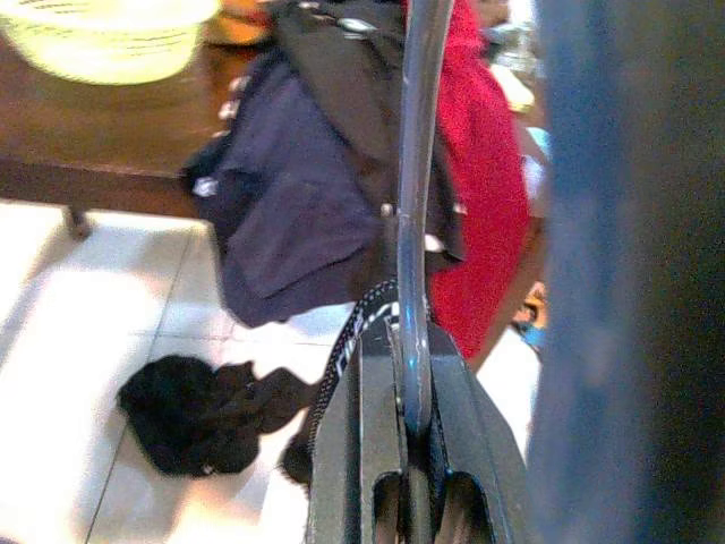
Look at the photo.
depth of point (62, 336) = 1086 mm.
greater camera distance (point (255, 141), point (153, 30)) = Point (153, 30).
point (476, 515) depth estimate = 64 mm.
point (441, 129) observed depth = 465 mm.
